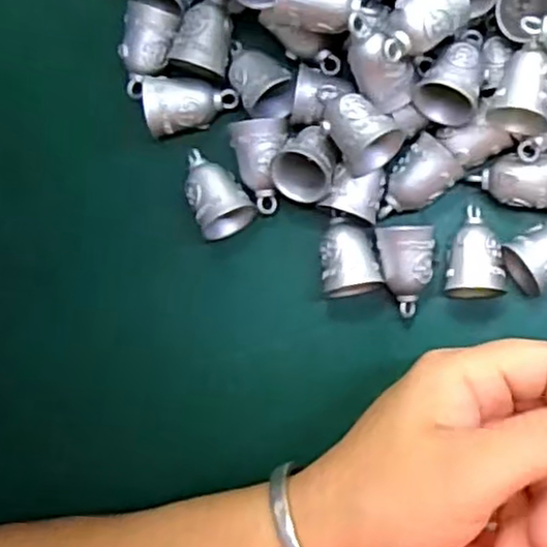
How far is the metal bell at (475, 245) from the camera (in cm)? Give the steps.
Endpoints: (473, 204), (473, 299)
Physical span ≈ 3.9 cm
Apparent span = 299 - 204 = 95 px
Focal length ≈ 710 px
Distance = focal length · physical span / apparent span = 710 · 3.9 / 95 = 29.1 cm
